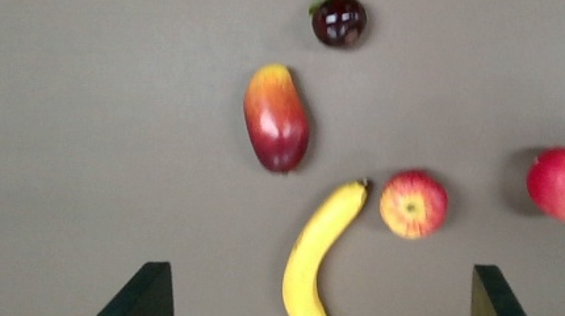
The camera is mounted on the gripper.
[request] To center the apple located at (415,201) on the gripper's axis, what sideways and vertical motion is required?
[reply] The gripper should go 7.4 cm right and 7.6 cm down.
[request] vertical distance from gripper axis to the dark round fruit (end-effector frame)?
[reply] Jog 11.2 cm up.
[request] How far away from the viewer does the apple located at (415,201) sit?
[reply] Close to 52.7 cm.
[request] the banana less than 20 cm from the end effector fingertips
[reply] no
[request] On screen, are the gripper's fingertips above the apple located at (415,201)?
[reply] No.
